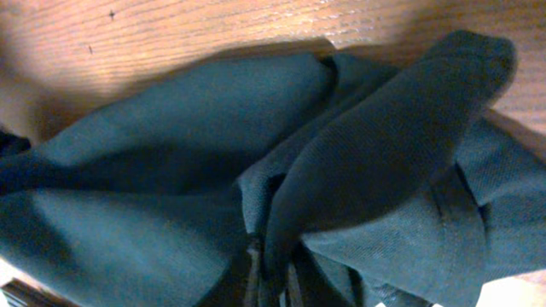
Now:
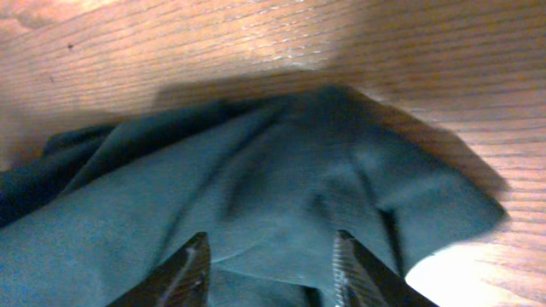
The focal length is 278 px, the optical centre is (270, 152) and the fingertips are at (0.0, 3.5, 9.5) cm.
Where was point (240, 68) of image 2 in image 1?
[298, 42]
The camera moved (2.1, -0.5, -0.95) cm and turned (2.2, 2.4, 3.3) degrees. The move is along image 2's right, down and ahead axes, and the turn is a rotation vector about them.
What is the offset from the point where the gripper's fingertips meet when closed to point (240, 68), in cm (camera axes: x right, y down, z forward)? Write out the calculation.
Same point in image 1: (298, 42)
Lens distortion: small
Without the rotation = (298, 42) rotated by (-2.2, -2.4, -3.3) degrees = (280, 53)
Shift in x = 280 - 240 = 40 px
Pixels from centre = 280 - 270 = 10 px
Depth = (focal length * move right - pixels from centre * move ahead) / shift = (278 * 2.1 - 10 * (-0.95)) / 40 = (583.8 - (-9.5)) / 40 = 593.3 / 40 = 14.8 cm
Right of the camera = (x - centre x) * depth / focal length = (240 - 270) * 14.8 / 278 = -1.6 cm
Down from the camera = (y - centre y) * depth / focal length = (68 - 152) * 14.8 / 278 = -4.5 cm
From the fingertips = (right, down, depth) - fingertips = (-1.6, -4.5, 14.8) - (0.0, 3.5, 9.5) = (-1.6, -8.0, 5.3) cm
Would closing now pinch that exact spot? no
